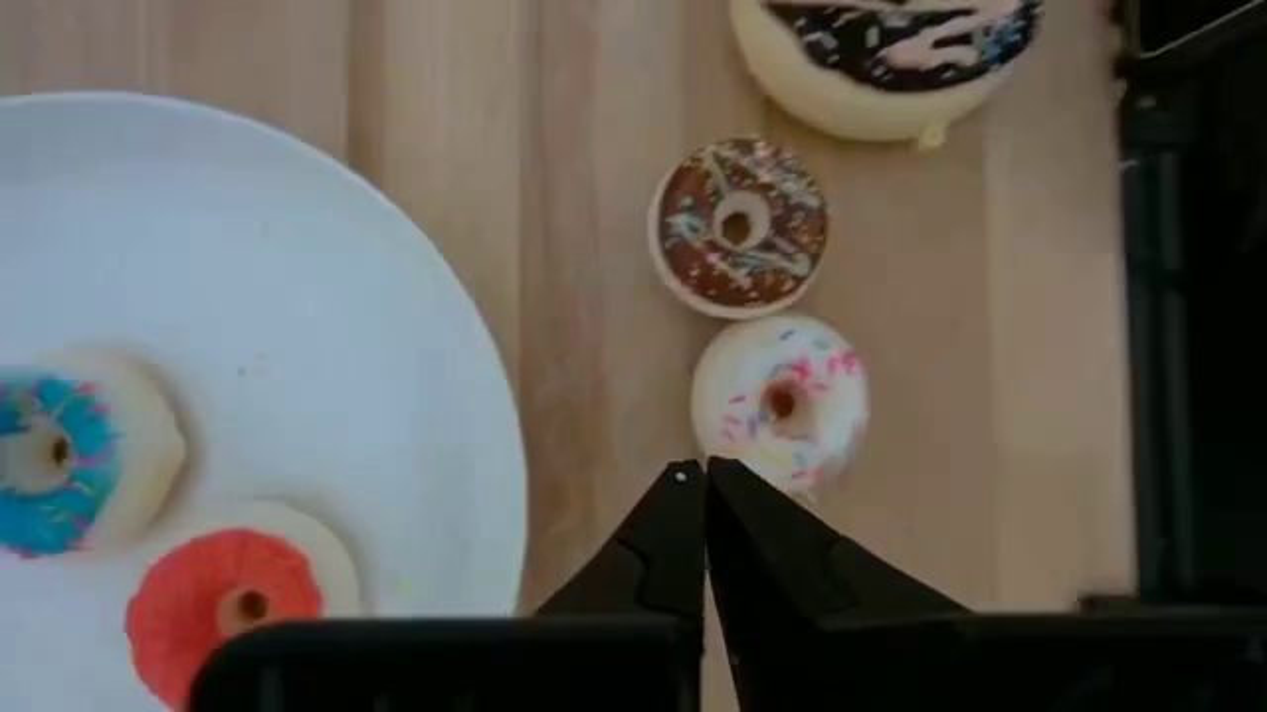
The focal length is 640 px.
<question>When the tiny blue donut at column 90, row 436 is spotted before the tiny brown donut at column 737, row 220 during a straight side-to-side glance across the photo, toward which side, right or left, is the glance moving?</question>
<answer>right</answer>
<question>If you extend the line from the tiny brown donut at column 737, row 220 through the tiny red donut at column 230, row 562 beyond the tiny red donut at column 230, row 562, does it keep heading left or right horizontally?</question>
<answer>left</answer>
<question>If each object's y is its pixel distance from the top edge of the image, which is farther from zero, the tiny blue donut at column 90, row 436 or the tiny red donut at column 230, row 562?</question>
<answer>the tiny red donut</answer>
